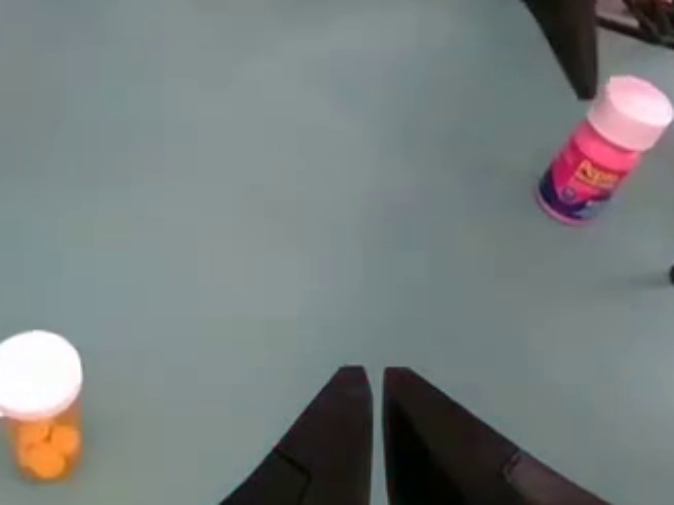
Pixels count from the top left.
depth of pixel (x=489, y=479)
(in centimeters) Around 6.8 centimeters.
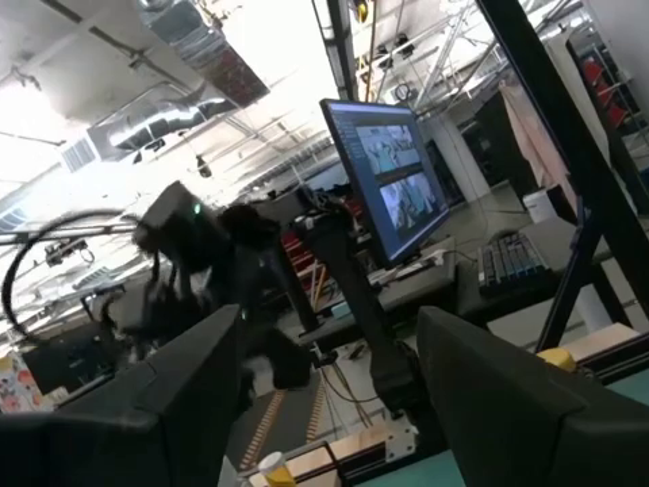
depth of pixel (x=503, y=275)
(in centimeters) Around 103.4 centimeters.
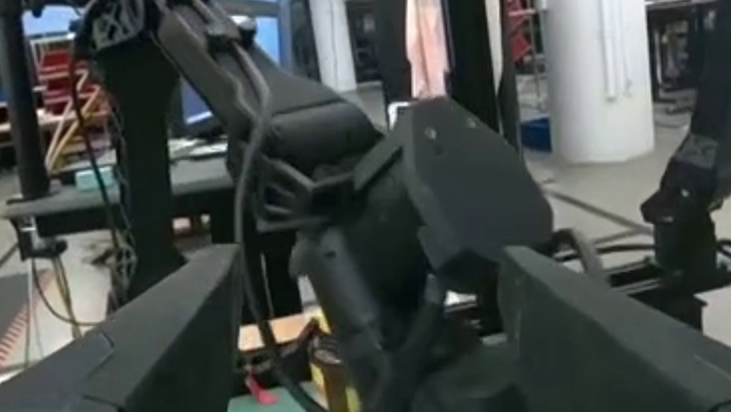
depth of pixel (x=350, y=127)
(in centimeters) Around 34.9 centimeters.
